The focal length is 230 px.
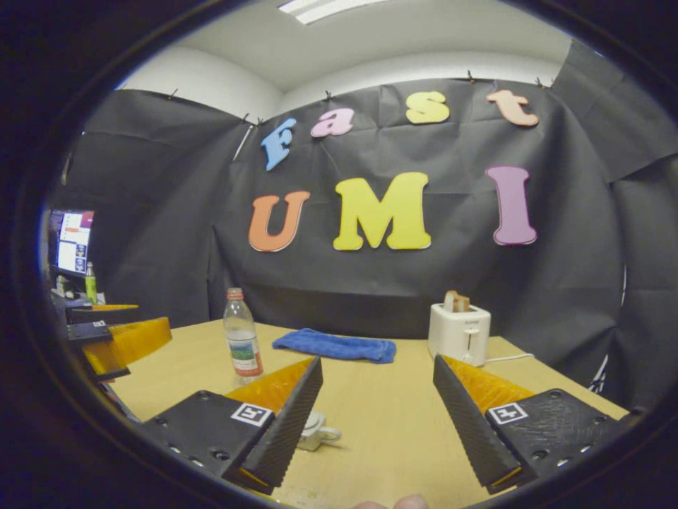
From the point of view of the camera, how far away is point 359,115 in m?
0.917

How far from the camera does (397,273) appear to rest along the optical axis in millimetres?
713

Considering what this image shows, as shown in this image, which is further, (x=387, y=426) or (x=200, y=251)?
(x=200, y=251)

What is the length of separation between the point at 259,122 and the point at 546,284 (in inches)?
76.29

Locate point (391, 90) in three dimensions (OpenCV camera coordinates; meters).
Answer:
(0.219, -0.990, 0.863)

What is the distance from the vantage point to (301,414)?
0.087 m

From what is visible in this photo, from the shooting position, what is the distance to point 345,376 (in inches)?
17.79

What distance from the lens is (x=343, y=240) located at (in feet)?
2.708

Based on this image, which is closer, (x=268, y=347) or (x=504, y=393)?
(x=504, y=393)

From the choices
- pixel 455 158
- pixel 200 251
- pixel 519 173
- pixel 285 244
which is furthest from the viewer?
pixel 200 251

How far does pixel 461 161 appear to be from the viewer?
0.655 m

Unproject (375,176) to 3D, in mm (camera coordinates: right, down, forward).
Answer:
(130, -340, 809)

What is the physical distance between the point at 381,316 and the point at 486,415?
69.7cm

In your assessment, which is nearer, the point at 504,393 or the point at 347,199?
the point at 504,393

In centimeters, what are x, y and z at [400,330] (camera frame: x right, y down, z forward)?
(20.1, 29.2, 70.0)

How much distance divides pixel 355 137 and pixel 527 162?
0.719 metres

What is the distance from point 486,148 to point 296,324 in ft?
3.463

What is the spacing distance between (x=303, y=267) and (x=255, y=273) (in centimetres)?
25.4

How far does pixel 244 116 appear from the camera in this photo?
1.284 meters

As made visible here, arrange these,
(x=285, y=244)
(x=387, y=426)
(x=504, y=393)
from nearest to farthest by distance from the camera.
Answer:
(x=504, y=393)
(x=387, y=426)
(x=285, y=244)

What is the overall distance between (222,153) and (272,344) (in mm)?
1316

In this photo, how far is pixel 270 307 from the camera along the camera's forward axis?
0.904 metres

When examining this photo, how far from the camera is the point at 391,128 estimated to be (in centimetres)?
82.2
